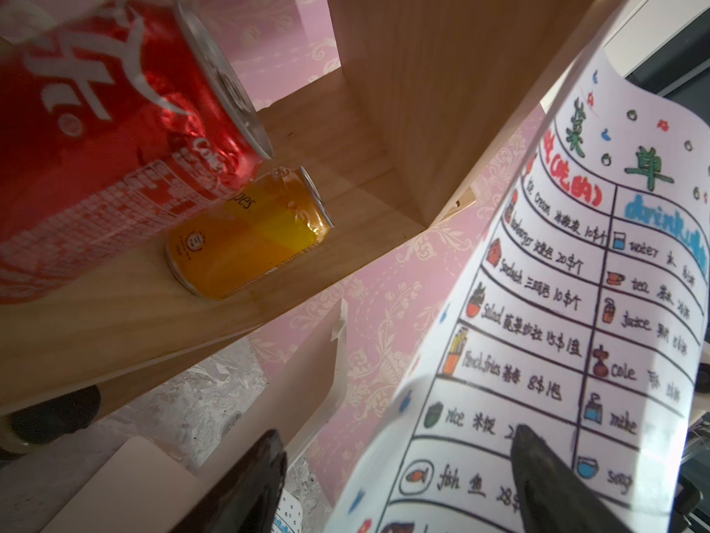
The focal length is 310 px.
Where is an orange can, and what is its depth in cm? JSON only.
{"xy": [273, 222], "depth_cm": 22.2}
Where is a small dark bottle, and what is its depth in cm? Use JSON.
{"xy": [61, 411], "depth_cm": 22.0}
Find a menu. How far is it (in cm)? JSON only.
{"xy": [563, 341], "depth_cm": 13.9}
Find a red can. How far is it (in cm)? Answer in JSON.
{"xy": [116, 135], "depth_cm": 9.0}
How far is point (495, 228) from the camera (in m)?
0.143
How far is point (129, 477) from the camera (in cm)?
33.4
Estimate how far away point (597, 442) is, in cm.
12.9
